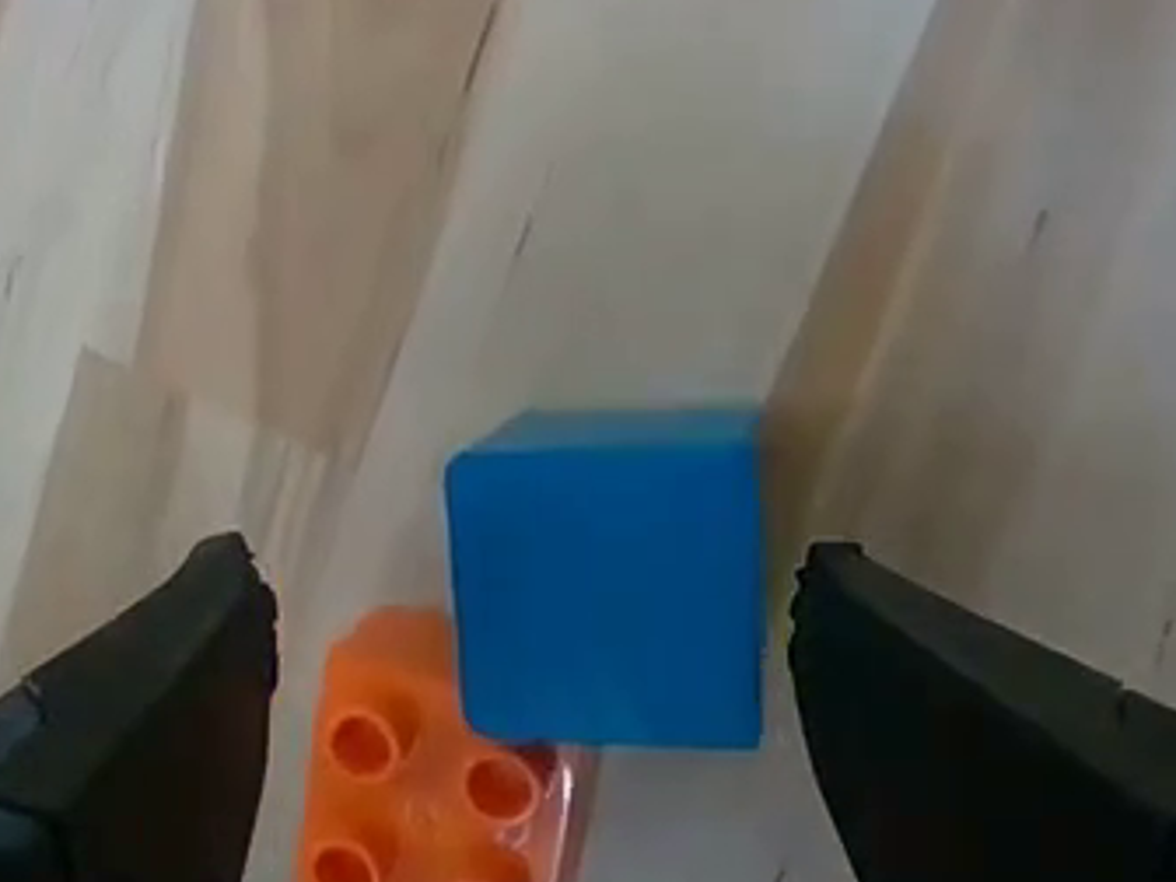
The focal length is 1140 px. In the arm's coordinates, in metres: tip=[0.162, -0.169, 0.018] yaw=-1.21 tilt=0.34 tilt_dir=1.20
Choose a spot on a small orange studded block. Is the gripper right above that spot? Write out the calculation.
Small orange studded block: at (435, 817)
Going straight down, the gripper lands at: (545, 578)
Offset right in the picture ≈ -0.014 m
Offset up in the picture ≈ -0.031 m
Picture right, in the arm's axes = (cos(yaw), sin(yaw)) = (cos(-1.21), sin(-1.21)) = (0.353, -0.936)
Picture up, in the arm's axes = (-sin(yaw), cos(yaw)) = (0.936, 0.353)
Move = offset right · picture right + offset up · picture up = -0.014 · (0.353, -0.936) + (-0.031) · (0.936, 0.353) = (-0.034, 0.002) m
New position = tip + move = (0.162, -0.169) + (-0.034, 0.002) = (0.128, -0.167) m
Length of the move = √((-0.034)² + 0.002²) = 0.034 m
Lined up (within 0.02 m)? 0.034 ≥ 0.02, so no
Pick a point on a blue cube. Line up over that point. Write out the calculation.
Blue cube: at (603, 575)
Going straight down, the gripper lands at: (545, 578)
Offset right in the picture ≈ 0.006 m
Offset up in the picture ≈ 0.001 m
Picture right, in the arm's axes = (cos(yaw), sin(yaw)) = (cos(-1.21), sin(-1.21)) = (0.353, -0.936)
Picture up, in the arm's axes = (-sin(yaw), cos(yaw)) = (0.936, 0.353)
Move = offset right · picture right + offset up · picture up = 0.006 · (0.353, -0.936) + 0.001 · (0.936, 0.353) = (0.003, -0.005) m
New position = tip + move = (0.162, -0.169) + (0.003, -0.005) = (0.165, -0.174) m
Length of the move = √(0.003² + (-0.005)²) = 0.006 m
Lined up to begin with (within 0.02 m)? 0.006 < 0.02, so yes
